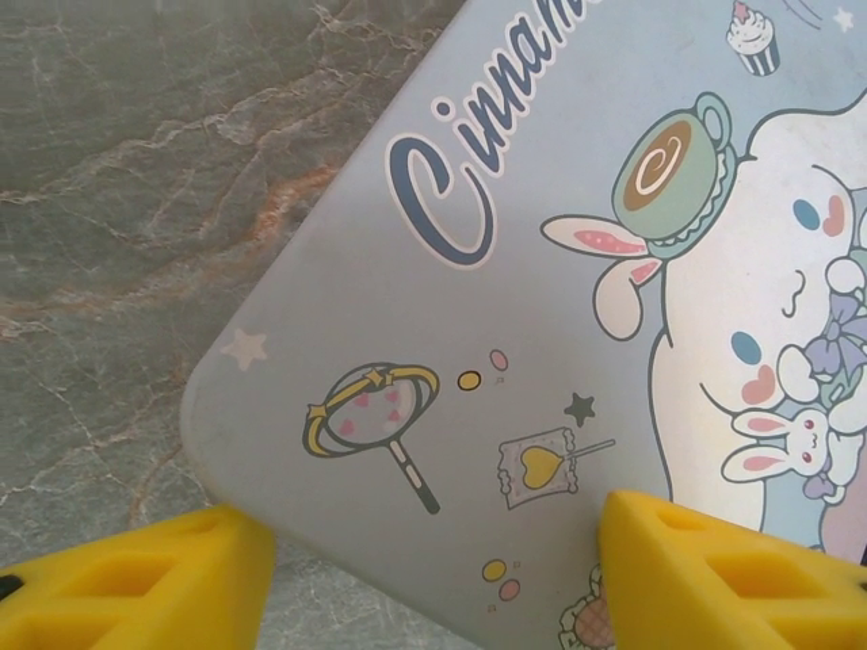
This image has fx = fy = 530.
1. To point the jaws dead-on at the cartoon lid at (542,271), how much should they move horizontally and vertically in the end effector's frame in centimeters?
Approximately 1.8 cm to the right and 4.1 cm up.
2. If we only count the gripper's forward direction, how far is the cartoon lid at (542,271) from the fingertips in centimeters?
Approx. 1.8 cm.
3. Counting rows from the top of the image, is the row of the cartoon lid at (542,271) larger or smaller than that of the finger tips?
The row number is smaller for the cartoon lid at (542,271).
